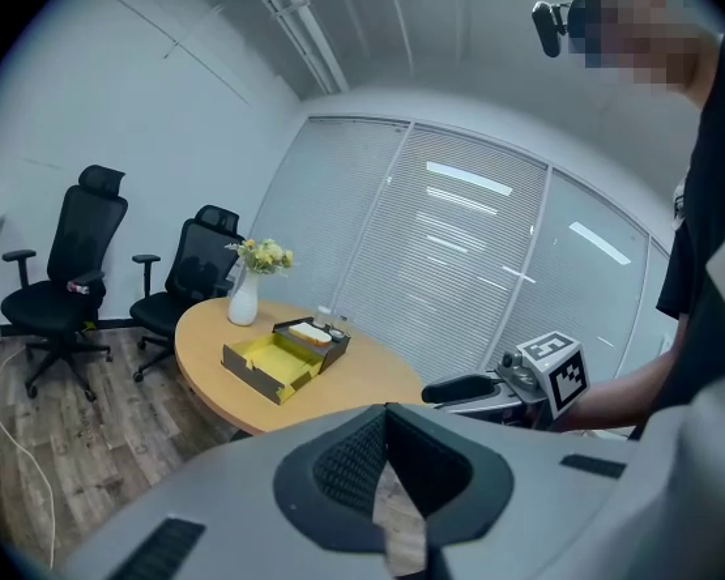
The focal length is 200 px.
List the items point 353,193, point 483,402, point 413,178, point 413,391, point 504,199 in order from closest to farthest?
point 483,402 → point 413,391 → point 504,199 → point 413,178 → point 353,193

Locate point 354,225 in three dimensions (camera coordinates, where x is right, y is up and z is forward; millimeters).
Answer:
(-61, 479, 1431)

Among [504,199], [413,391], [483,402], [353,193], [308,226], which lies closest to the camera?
[483,402]

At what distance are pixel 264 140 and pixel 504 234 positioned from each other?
7.217 ft

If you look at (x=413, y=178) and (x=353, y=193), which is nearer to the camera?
(x=413, y=178)

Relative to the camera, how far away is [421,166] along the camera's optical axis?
1.29 meters

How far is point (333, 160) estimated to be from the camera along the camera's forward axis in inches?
60.63

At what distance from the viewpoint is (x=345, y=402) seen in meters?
0.48

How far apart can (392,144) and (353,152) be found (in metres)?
0.33

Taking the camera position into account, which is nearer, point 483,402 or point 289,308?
point 483,402

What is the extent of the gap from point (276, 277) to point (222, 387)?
1.42 meters

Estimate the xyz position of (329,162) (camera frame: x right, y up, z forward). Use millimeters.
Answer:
(-294, 1099, 1552)

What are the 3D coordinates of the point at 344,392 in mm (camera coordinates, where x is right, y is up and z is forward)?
(-57, -297, 530)

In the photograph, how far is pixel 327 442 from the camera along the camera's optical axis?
6.4 centimetres

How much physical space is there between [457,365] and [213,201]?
2.30 m

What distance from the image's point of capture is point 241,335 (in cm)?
60.6

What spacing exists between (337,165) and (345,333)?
4.723 feet

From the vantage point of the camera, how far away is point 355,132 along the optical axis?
4.900 feet

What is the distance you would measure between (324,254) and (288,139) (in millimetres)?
1384

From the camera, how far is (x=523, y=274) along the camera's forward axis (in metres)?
1.01

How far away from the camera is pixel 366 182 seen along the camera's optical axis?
4.664 feet

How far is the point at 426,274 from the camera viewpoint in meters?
1.24

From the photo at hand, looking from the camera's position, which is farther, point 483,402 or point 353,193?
point 353,193
